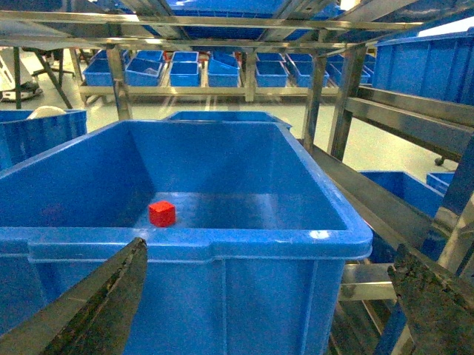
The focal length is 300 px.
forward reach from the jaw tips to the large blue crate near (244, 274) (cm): 8.0
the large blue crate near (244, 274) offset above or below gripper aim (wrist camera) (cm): down: 9.7
